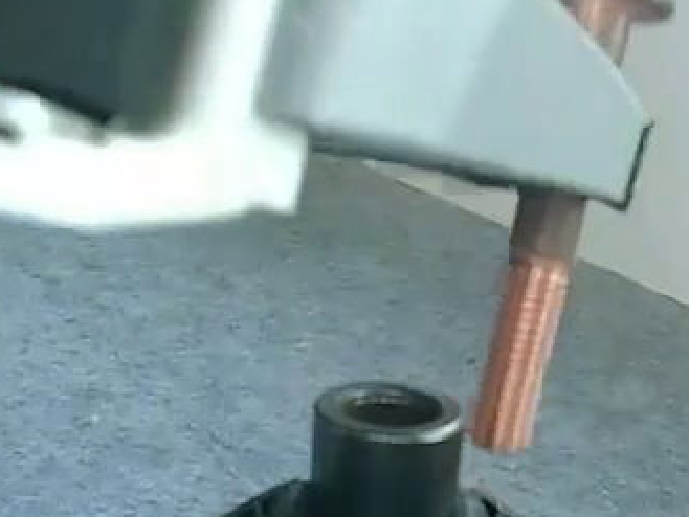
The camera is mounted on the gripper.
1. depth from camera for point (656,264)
21.4 inches
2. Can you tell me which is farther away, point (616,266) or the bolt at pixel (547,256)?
point (616,266)
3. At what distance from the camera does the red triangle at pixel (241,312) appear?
no red triangle visible
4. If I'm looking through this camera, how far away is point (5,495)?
13.7 inches
